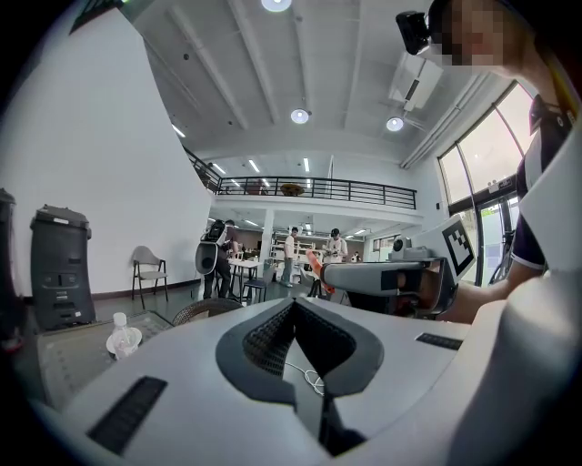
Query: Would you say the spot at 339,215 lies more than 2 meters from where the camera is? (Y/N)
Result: Y
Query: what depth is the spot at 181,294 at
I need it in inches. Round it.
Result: 73 inches
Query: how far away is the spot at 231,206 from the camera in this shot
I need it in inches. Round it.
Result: 188 inches
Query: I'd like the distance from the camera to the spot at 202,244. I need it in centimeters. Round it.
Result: 175 centimeters
